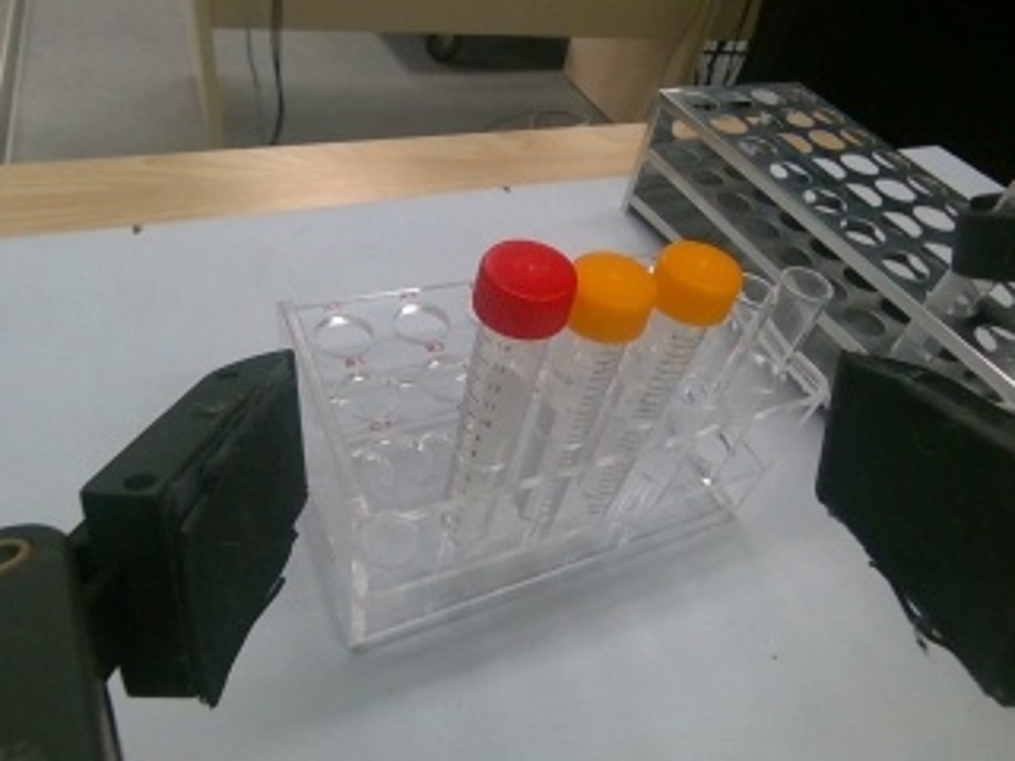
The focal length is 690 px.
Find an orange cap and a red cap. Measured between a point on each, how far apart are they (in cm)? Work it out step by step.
Orange cap: pixel (616, 283), depth ≈ 15.2 cm
Red cap: pixel (528, 274), depth ≈ 14.0 cm
Gap in the image plane ≈ 2.0 cm
Depth gap = 15.2 − 14.0 = 1.2 cm
Straight-line distance = √(gap in the image plane² + depth gap²) = √(2.0² + 1.2²) = 2.3 cm
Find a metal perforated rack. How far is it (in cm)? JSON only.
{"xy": [769, 179], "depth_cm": 30.8}
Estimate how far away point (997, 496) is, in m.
0.072
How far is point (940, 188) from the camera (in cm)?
32.8
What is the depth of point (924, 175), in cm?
33.4
